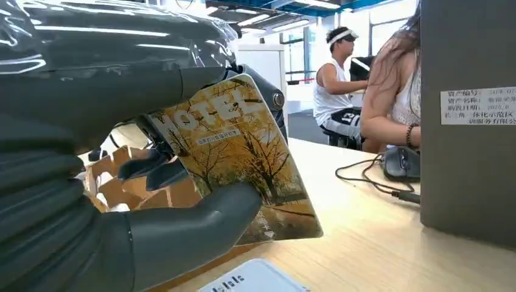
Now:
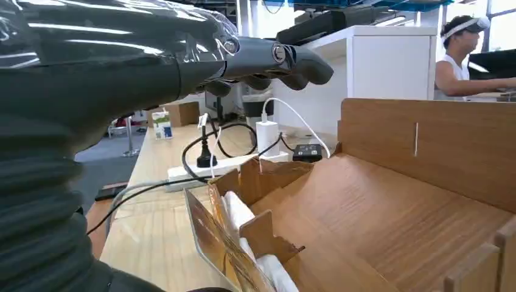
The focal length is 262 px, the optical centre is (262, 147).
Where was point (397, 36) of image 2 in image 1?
[254, 50]
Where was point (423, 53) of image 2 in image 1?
[276, 63]
